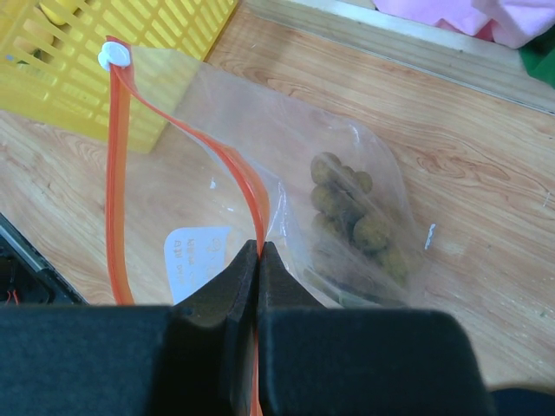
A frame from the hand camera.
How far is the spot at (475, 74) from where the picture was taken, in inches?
Roughly 12.5 inches
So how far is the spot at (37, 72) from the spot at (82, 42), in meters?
Roughly 0.048 meters
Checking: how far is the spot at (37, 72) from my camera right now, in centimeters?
Roughly 28.8 centimeters
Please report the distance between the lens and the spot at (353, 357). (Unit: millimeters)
Roughly 30 millimeters
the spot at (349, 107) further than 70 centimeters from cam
No
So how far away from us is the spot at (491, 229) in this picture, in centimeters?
Roughly 30.9 centimeters
